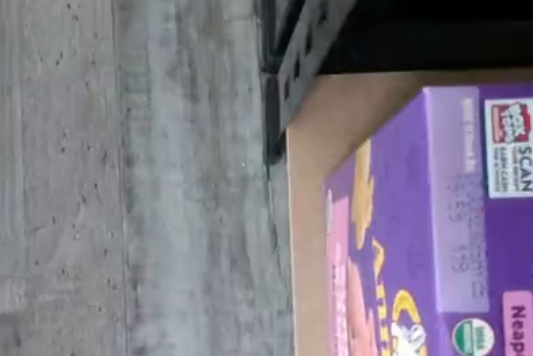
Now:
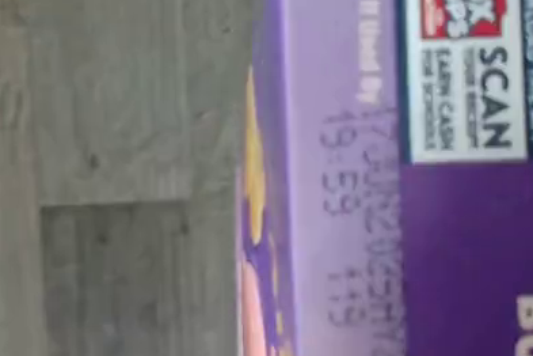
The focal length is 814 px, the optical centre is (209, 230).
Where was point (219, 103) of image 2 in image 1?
[54, 220]
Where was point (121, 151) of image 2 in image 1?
out of view
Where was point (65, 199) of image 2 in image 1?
out of view
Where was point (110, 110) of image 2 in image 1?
out of view
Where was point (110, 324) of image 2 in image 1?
out of view
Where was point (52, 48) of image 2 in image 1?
out of view
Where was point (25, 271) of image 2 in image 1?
out of view
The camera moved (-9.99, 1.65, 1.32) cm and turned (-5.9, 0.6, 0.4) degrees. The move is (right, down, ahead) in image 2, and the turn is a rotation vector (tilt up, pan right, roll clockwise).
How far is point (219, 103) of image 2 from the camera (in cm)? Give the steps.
Match in image 1: (54, 220)
Lens distortion: small
Without the rotation = (54, 220) rotated by (5.9, -0.6, -0.4) degrees = (44, 137)
Shift in x = 44 - 219 = -175 px
Pixels from centre = 44 - 209 = -165 px
Depth = (focal length * move right - pixels from centre * move ahead) / shift = (814 * (-9.99) - (-165) * 1.32) / (-175) = (-8131.86 - (-217.8)) / (-175) = -7914.06 / (-175) = 45.2 cm
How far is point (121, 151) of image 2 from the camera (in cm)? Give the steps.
Match in image 1: out of view, so can't triangulate
Depth ~ 45.2 cm
